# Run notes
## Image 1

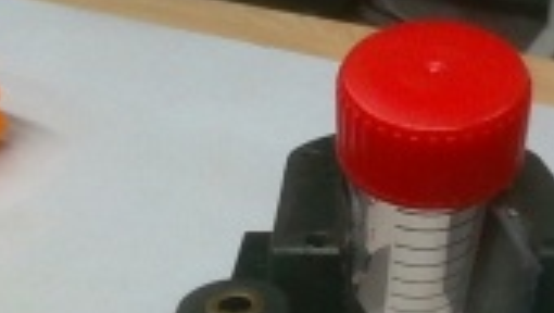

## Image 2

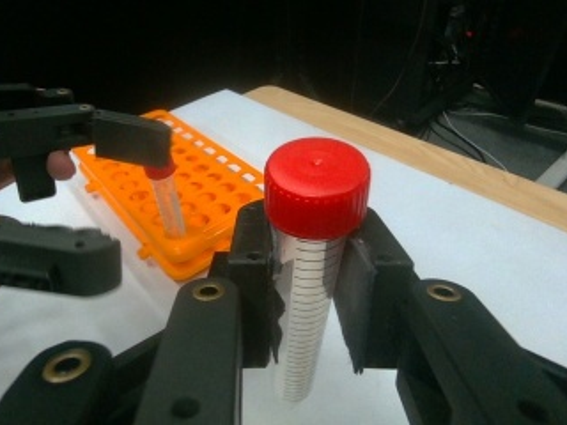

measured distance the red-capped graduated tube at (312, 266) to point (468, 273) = 11.6 inches
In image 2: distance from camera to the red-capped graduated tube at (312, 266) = 3.2 inches
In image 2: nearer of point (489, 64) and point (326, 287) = Point (326, 287)
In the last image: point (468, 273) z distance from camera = 13.1 inches
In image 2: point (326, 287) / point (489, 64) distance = 82.4 inches
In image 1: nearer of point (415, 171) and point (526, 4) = Point (415, 171)
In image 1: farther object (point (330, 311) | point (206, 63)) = Point (206, 63)
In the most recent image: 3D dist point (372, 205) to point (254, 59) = 52.5 inches
